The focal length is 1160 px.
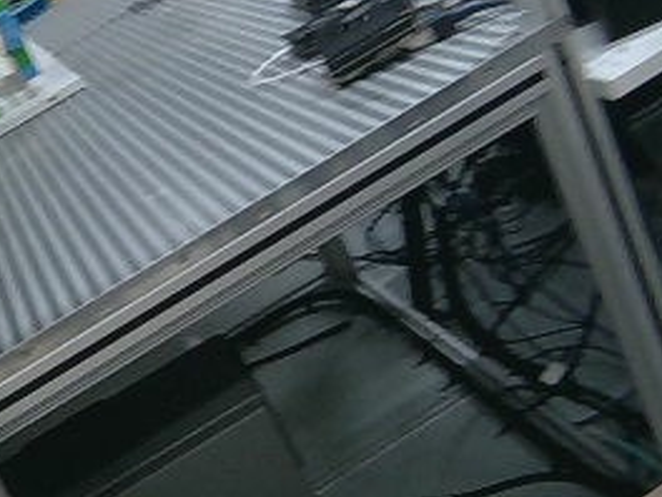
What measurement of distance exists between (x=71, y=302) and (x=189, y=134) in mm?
326

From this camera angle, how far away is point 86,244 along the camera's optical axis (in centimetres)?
112.6

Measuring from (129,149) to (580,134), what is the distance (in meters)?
0.507

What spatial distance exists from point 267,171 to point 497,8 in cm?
29.5

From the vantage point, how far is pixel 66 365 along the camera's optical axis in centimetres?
100.2

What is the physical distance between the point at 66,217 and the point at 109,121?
0.295 meters

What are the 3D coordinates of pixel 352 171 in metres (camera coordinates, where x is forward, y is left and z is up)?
(1.049, -0.018, 0.068)

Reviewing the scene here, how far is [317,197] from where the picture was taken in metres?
1.043

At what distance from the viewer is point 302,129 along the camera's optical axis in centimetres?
113.7

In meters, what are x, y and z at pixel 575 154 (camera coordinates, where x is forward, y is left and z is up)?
(1.144, -0.228, 0.089)

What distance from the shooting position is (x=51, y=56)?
210.0 centimetres

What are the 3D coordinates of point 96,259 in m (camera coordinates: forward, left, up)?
(1.082, 0.220, -0.011)

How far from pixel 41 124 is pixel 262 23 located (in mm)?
363

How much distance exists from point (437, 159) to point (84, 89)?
2.680 feet

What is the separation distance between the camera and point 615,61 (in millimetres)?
1199

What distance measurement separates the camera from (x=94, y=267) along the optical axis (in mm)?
1066

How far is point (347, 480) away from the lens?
1.775 m

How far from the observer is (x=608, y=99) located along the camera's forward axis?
3.949 ft
